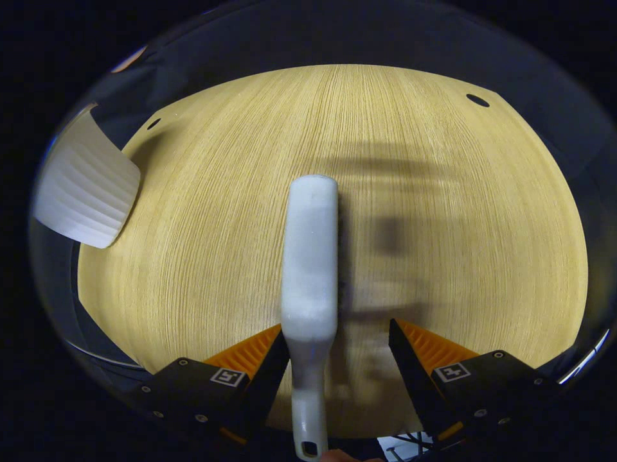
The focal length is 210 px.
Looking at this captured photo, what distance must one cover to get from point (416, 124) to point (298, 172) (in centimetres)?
17.0

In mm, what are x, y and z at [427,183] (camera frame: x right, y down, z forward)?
(114, -55, 172)

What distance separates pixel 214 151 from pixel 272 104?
0.123 m

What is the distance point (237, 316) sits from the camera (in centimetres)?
16.1

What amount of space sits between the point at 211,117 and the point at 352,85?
0.833ft

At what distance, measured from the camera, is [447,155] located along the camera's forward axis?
17.9 cm

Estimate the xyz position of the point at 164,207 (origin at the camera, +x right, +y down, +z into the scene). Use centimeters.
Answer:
(-19.6, -3.7, 22.6)

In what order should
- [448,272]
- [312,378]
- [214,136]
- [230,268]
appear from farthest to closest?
[214,136], [230,268], [448,272], [312,378]

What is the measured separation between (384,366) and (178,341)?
21.0cm

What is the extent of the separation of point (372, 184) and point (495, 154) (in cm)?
19.4

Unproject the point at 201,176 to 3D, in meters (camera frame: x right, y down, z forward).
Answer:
(-0.140, -0.080, 0.231)

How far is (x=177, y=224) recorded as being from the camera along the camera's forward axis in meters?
0.211

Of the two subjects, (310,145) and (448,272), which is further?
(310,145)

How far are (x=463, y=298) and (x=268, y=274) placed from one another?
171 mm

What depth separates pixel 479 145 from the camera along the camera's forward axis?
0.176 meters

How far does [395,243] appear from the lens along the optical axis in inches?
6.23

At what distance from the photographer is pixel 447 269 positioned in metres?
0.141

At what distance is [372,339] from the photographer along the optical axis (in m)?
0.134

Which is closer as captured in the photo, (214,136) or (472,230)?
(472,230)

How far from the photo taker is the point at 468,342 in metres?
0.112

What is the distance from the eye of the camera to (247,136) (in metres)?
0.241

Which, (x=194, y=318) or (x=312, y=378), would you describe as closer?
(x=312, y=378)

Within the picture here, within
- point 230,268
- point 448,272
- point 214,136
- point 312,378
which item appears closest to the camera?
point 312,378
